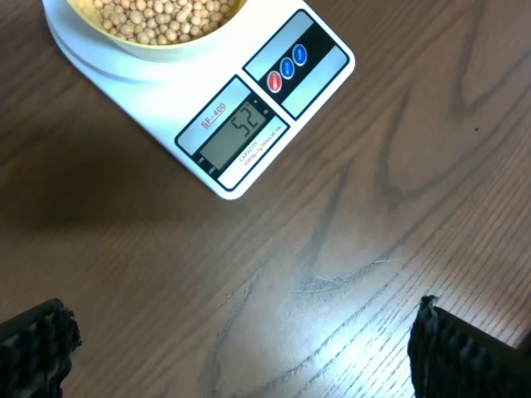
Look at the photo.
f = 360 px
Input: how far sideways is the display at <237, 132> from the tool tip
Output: For the display at <237, 132>: 0.006 metres left.
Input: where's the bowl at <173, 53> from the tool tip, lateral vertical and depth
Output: I'd say 0.045 metres left, 0.056 metres up and 0.168 metres forward.
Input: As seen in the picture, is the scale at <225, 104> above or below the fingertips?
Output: In the picture, the scale at <225, 104> is above the fingertips.
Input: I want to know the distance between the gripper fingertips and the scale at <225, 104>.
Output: Close to 0.194 metres.
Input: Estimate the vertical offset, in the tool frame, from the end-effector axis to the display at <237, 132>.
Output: Shift 0.001 metres up to line up.
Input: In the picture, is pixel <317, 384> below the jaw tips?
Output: Yes.
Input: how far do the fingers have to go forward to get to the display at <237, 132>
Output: Close to 0.186 metres.
